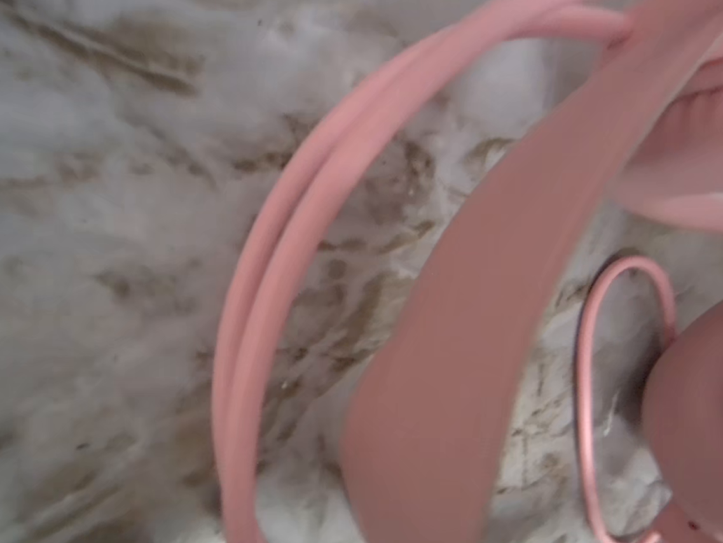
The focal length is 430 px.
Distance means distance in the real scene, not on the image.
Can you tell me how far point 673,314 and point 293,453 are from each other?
16.8 cm

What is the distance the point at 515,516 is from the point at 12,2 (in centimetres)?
18.6

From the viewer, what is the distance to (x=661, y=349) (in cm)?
19.0

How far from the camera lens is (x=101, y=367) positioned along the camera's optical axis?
82 mm

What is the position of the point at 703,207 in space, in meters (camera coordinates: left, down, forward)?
(-0.095, -0.015, 0.136)

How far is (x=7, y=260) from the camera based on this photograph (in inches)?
2.93

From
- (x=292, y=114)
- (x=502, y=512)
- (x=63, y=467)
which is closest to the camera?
(x=63, y=467)

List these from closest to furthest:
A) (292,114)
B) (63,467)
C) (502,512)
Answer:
(63,467)
(292,114)
(502,512)

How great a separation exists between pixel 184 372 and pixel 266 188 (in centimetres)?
4.4

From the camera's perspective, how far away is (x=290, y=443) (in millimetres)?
104

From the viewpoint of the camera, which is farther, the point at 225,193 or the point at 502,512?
the point at 502,512

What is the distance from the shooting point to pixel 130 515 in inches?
3.32

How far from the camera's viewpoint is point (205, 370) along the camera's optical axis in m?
0.093

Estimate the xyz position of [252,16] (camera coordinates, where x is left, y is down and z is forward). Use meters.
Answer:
(0.025, -0.051, 0.099)

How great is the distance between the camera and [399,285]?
0.121m

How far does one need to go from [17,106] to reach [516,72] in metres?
0.129

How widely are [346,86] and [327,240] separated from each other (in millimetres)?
35

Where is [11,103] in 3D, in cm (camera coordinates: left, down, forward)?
(6.4, -2.9, 7.6)

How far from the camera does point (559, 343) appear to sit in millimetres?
157

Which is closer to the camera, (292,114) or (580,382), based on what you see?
(292,114)

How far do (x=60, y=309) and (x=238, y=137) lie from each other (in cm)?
5.1

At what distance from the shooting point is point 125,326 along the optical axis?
85mm

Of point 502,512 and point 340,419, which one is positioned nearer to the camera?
point 340,419
